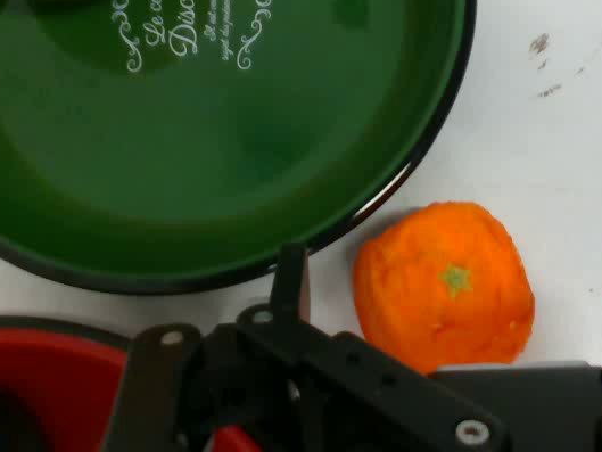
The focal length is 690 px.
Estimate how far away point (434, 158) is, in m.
0.27
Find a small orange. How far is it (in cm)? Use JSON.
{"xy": [443, 287], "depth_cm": 20.5}
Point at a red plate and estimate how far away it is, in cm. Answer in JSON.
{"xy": [26, 385], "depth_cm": 22.8}
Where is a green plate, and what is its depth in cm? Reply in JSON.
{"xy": [267, 133], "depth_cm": 26.4}
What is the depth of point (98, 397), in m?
0.23
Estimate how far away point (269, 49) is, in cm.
27.3
